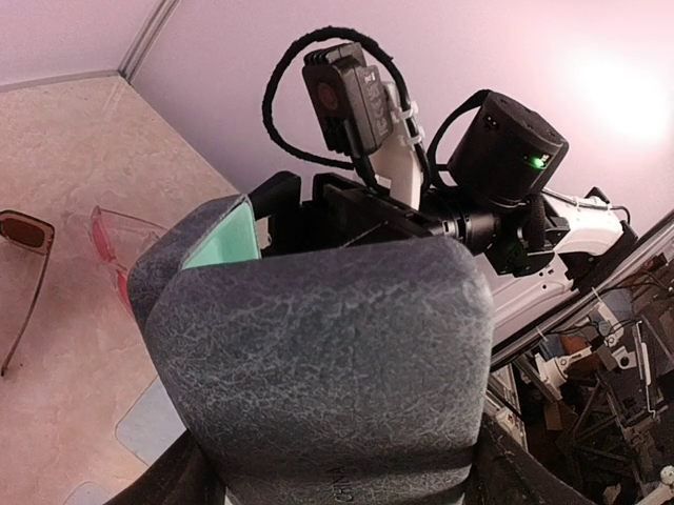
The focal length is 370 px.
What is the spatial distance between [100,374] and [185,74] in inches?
23.64

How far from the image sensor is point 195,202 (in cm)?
54.5

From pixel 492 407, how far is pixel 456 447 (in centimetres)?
87.2

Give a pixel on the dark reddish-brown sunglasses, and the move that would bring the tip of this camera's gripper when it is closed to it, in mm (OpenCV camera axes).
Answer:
(23, 234), offset (-319, -70, 188)

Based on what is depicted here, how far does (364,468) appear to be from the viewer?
73mm

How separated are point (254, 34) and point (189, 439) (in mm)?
688

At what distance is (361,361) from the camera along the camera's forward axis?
0.201 feet

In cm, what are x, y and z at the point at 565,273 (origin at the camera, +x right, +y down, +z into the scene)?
(30.0, 2.6, 43.0)

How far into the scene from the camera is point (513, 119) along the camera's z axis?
0.622 ft

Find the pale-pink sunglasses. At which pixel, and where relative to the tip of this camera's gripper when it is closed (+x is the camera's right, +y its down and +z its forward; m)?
[102,238], offset (-0.258, -0.067, 0.256)

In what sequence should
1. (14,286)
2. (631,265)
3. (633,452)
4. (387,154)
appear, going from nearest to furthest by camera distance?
(387,154) < (14,286) < (631,265) < (633,452)

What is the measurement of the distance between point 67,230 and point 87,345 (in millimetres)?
144

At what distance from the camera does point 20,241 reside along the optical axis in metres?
0.287

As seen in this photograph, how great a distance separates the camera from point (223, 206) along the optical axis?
0.295ft

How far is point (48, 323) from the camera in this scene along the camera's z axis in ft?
0.905

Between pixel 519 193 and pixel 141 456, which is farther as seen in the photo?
pixel 141 456

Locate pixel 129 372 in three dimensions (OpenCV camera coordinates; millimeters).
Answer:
(-205, 117, 312)

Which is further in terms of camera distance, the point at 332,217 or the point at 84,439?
the point at 84,439

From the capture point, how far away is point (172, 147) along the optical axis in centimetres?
58.8
